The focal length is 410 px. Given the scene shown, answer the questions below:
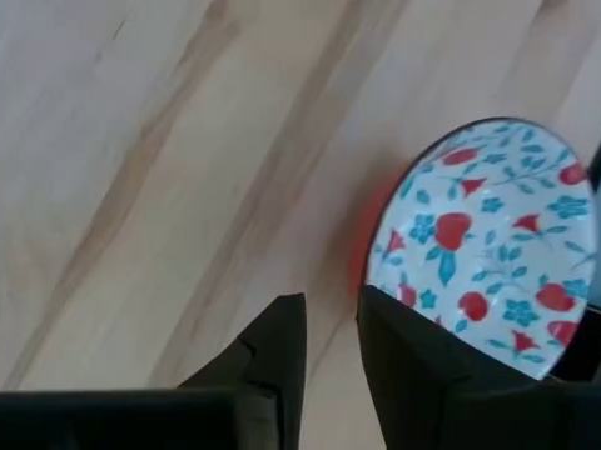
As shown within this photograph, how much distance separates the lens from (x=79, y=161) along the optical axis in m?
0.141

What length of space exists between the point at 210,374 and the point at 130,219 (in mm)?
105

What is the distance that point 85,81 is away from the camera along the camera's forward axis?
0.453 ft

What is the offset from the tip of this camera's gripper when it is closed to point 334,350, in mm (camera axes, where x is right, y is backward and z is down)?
(9, -88, 41)

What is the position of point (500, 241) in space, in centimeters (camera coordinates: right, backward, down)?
(9.9, -20.2, 0.8)

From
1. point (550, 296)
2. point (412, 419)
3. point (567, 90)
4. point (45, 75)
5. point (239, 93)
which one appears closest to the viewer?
point (412, 419)

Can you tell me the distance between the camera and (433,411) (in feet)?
0.205

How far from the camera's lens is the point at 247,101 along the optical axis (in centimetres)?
16.2

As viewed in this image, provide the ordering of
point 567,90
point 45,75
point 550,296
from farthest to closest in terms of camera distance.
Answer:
point 567,90 > point 550,296 > point 45,75

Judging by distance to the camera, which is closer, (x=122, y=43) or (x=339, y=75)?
(x=122, y=43)

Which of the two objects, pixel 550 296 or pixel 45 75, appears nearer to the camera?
pixel 45 75

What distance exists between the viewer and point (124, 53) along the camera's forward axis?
0.142 m

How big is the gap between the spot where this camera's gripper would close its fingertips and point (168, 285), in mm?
79

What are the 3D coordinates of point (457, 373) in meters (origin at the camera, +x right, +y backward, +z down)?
(0.024, -0.062, 0.023)

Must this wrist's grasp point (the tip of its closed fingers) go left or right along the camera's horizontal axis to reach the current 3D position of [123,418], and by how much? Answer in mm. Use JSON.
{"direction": "left", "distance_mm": 23}

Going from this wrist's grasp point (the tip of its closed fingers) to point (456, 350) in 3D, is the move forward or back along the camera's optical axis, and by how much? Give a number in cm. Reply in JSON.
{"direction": "back", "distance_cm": 4.0}

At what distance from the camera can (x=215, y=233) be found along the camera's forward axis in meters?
0.165

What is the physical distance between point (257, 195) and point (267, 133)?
0.086 feet

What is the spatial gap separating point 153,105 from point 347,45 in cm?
8.6

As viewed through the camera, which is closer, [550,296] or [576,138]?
[550,296]

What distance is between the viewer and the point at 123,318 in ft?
0.509

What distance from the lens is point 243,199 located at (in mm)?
168

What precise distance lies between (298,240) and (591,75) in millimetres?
207

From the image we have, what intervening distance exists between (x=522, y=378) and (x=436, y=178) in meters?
0.134

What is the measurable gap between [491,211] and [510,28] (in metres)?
0.098

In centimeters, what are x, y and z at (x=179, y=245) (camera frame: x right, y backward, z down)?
(-4.8, -16.0, 0.8)

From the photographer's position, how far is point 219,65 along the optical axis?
0.511ft
